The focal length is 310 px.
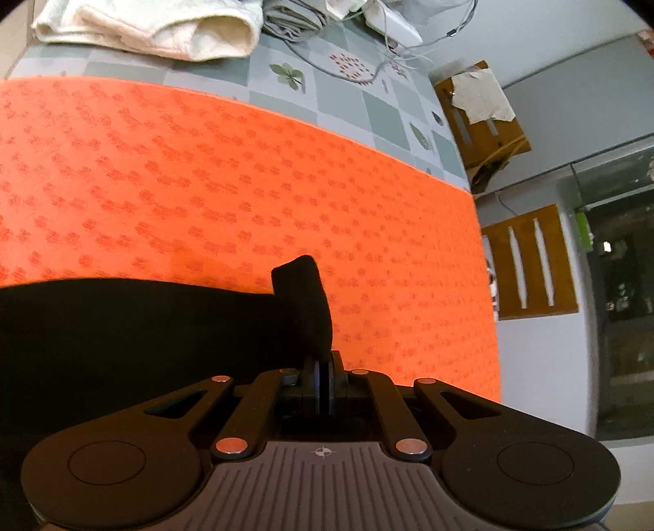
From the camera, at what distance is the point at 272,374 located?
0.103 metres

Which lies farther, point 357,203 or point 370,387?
point 357,203

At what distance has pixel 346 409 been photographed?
3.86 inches

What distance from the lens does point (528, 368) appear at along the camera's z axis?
4.591 feet

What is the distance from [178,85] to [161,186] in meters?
0.127

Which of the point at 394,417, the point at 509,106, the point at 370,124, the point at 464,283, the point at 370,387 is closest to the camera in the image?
the point at 394,417

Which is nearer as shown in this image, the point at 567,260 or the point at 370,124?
the point at 370,124

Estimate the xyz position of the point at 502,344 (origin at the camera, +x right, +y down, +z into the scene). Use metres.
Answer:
(1.015, 0.335, 1.505)

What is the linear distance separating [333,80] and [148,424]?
47.9 centimetres

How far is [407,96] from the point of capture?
1.725ft

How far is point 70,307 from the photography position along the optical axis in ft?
0.506

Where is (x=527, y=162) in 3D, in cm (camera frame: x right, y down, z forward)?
(86.3, -51.8, 100.4)

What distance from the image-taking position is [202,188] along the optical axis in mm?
244

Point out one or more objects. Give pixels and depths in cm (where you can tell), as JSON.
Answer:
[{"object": "cream towel", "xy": [163, 29]}, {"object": "black garment", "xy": [122, 326], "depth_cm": 17.6}, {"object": "orange mat", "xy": [245, 184], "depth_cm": 27.0}, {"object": "checked tablecloth", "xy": [368, 106], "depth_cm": 42.5}]

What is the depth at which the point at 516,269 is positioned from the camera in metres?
1.015

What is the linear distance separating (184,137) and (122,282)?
0.145 meters

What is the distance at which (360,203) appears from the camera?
0.359m

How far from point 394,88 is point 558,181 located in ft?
3.053
